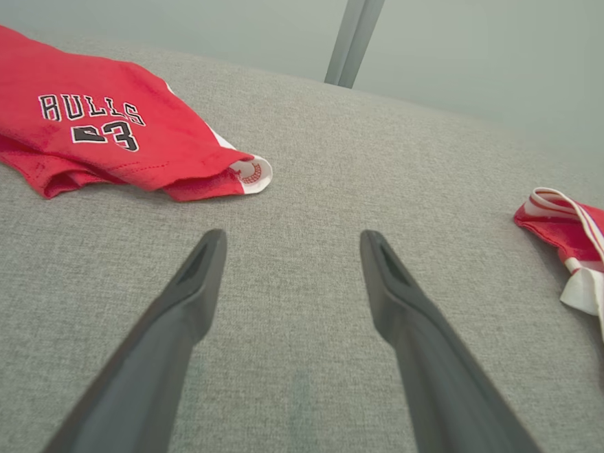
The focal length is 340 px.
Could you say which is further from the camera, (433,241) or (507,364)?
(433,241)

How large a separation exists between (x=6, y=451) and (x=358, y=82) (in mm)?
779

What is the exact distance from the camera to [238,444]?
4.96 inches

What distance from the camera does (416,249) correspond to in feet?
0.70

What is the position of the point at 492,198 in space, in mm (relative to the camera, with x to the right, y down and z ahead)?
(157, -23, 286)

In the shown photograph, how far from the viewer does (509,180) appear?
319 millimetres

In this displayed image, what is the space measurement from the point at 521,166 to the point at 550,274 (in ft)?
0.53

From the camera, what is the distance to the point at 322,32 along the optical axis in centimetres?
65.8

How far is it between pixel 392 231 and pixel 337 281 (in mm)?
61

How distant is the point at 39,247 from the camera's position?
0.15 metres

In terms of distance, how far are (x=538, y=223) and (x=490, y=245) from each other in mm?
52

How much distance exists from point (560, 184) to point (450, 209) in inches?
7.10

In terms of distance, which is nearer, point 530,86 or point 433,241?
point 433,241

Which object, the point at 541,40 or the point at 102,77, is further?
the point at 541,40

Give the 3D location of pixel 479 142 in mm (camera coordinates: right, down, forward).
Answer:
(190, -89, 367)

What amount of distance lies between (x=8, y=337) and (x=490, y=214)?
0.988 ft

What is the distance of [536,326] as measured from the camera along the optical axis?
19.9 cm

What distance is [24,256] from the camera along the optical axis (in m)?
0.14

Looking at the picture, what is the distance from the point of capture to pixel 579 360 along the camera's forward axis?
0.632 feet

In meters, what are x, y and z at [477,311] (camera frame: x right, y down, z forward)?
(0.098, 0.048, 0.194)

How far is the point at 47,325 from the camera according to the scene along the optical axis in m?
0.13

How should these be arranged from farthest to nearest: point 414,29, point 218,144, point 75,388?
point 414,29 → point 218,144 → point 75,388

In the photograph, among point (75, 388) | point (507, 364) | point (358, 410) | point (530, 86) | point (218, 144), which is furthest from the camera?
point (530, 86)
